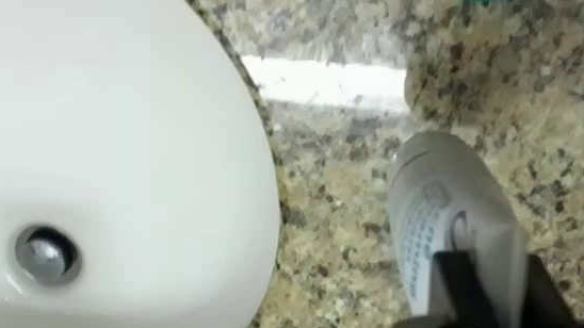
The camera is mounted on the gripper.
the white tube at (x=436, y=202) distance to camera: 7.0 in
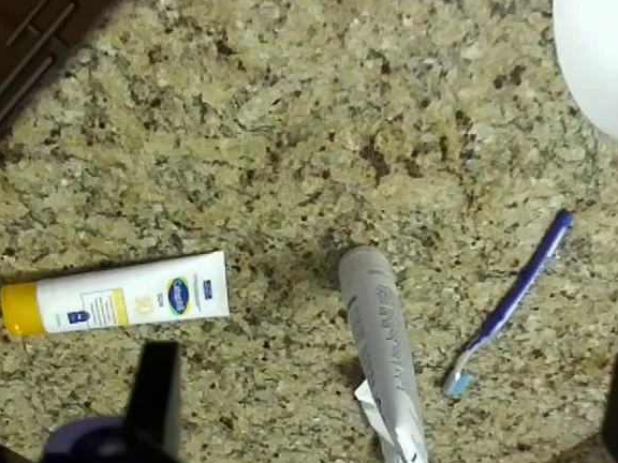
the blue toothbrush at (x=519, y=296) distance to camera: 24.1 in
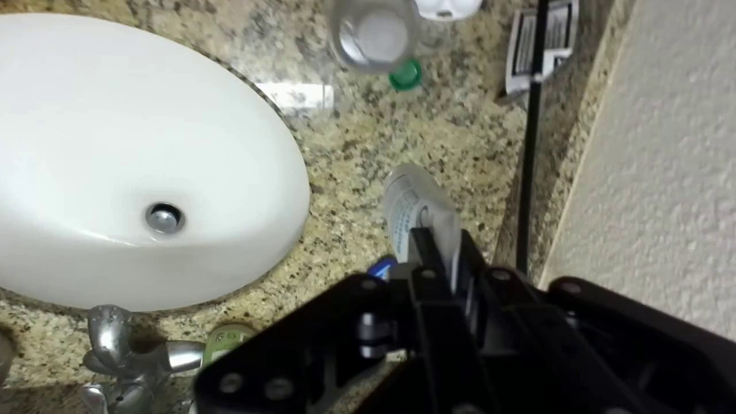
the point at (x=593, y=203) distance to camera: 14.6 in
